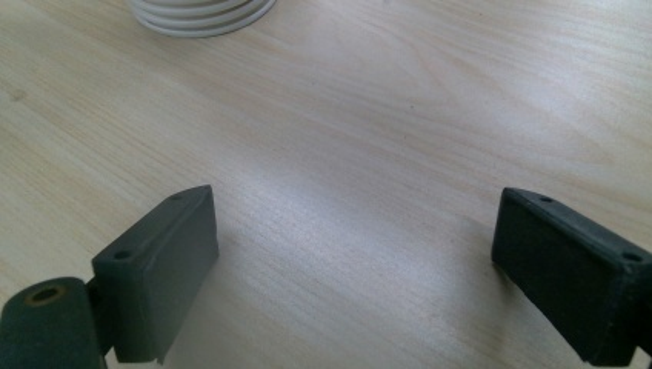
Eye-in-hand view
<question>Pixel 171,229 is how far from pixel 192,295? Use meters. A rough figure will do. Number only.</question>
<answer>0.02</answer>
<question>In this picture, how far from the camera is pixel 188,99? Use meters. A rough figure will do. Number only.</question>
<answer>0.13</answer>
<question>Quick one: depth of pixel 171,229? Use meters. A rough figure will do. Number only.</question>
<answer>0.07</answer>
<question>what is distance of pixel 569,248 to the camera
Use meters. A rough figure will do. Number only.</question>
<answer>0.06</answer>
